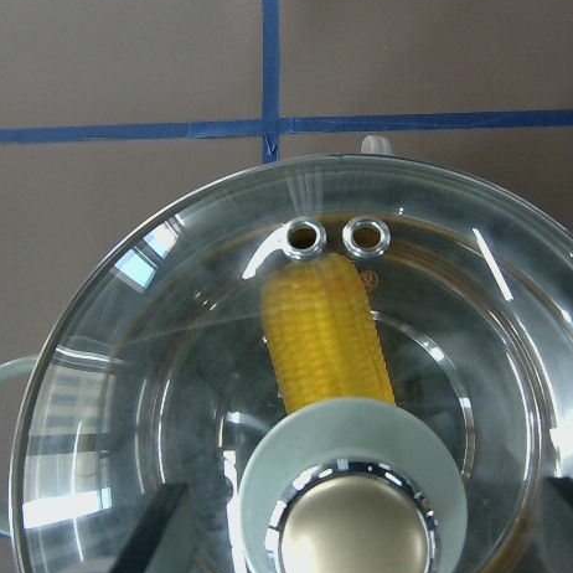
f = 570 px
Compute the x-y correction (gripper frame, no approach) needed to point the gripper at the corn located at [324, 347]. 10 millimeters left and 22 millimeters up
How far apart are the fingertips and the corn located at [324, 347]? about 91 millimeters
